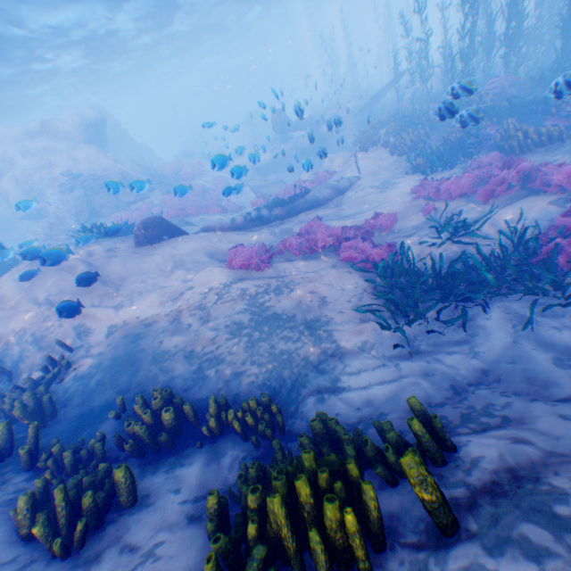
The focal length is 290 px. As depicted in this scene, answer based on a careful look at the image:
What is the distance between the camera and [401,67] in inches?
2014

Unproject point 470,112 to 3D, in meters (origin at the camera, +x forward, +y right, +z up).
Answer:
(8.16, 5.29, 4.94)

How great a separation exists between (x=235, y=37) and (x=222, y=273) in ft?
168

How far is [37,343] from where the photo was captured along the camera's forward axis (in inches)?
308

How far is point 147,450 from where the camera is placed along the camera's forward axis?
475cm

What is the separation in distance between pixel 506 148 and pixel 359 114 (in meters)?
17.9

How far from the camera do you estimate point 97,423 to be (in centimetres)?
533

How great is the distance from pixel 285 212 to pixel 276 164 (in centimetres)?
1563

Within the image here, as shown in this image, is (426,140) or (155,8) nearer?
(426,140)

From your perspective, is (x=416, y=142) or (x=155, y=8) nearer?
(x=416, y=142)

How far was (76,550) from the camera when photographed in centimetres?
312

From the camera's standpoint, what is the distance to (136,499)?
3689 millimetres

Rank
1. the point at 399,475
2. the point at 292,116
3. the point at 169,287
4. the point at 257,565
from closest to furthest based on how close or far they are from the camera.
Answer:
the point at 257,565 < the point at 399,475 < the point at 169,287 < the point at 292,116

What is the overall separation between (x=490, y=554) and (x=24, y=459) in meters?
5.83

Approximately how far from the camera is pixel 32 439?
4.39 meters

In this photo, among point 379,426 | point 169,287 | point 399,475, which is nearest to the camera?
point 399,475

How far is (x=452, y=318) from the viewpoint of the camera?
18.7ft

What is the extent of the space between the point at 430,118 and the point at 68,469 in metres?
18.0

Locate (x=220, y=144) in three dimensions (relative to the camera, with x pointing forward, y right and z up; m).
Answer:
(42.91, -9.72, 21.25)

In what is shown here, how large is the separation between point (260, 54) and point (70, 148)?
71.4 metres

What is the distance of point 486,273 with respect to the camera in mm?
5816

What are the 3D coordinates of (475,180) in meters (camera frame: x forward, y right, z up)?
(9.38, 6.26, 3.45)

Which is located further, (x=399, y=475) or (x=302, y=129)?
(x=302, y=129)
